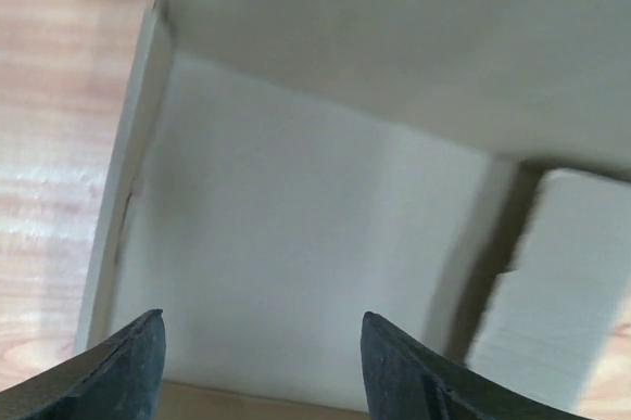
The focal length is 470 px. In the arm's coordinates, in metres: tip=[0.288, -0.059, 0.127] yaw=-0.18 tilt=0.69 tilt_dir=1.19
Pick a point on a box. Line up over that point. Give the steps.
Box: pixel (337, 127)
Spot straight below the gripper: (228, 249)
Gap right in the image ≈ 0.059 m
Gap up in the image ≈ 0.068 m
Image right, in the arm's axes = (cos(yaw), sin(yaw)) = (cos(-0.18), sin(-0.18)) = (0.984, -0.179)
Image up, in the arm's axes = (-sin(yaw), cos(yaw)) = (0.179, 0.984)
Move = gap right × image right + gap up × image up = 0.059 × (0.984, -0.179) + 0.068 × (0.179, 0.984) = (0.070, 0.056) m
Target = tip + move = (0.288, -0.059) + (0.070, 0.056) = (0.358, -0.003) m
Distance to move = √(0.070² + 0.056²) = 0.090 m
Lined up already (within 0.02 m)? 0.090 ≥ 0.02, so no
